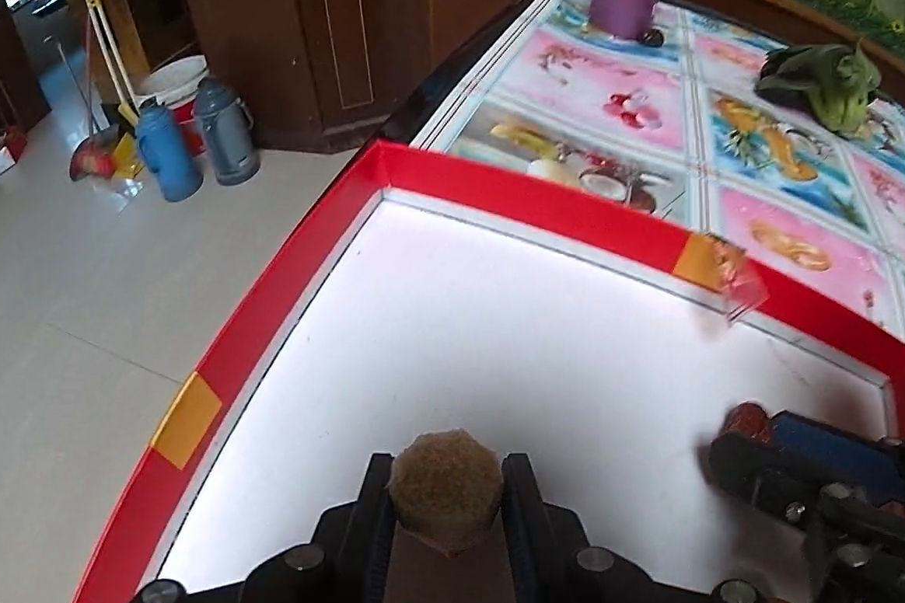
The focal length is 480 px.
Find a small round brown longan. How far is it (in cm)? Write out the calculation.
Pixel: (444, 481)
Endpoints: (401, 453), (492, 524)
Span in pixels = √((492 − 401)² + (524 − 453)²) = 115 px
Real span ≈ 2.6 cm
Depth = focal length × real span / span in pixels = 480 × 2.6 / 115 = 10.9 cm
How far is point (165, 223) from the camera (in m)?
1.296
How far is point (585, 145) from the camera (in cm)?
23.6
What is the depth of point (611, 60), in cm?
30.7
